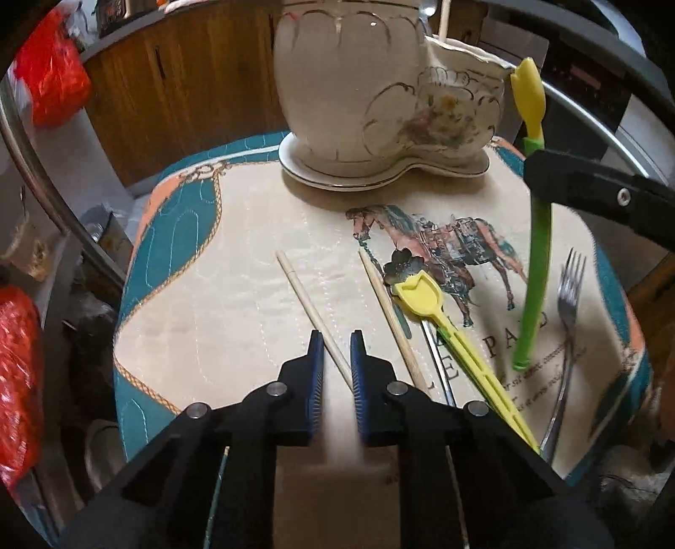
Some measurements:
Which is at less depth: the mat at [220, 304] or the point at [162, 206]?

the mat at [220, 304]

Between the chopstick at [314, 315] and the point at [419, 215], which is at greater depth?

the point at [419, 215]

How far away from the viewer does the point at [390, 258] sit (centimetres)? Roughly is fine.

16 cm

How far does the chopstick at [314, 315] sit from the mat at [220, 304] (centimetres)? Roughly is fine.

5 cm

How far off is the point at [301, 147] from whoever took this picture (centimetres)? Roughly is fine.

16 cm

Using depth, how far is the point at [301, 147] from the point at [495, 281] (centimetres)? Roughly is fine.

16 cm

